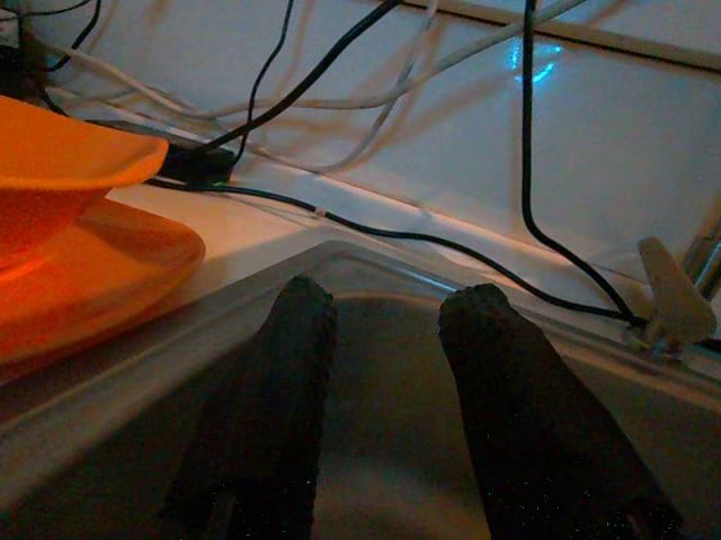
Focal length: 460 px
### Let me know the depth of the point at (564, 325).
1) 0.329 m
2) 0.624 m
1

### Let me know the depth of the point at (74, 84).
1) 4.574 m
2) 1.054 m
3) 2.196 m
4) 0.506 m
4

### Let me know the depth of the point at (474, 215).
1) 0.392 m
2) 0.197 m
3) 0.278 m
1

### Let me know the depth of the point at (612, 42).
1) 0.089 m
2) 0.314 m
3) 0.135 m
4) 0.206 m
2

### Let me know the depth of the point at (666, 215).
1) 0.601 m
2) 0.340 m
2

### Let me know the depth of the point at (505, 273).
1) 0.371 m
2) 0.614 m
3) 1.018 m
1

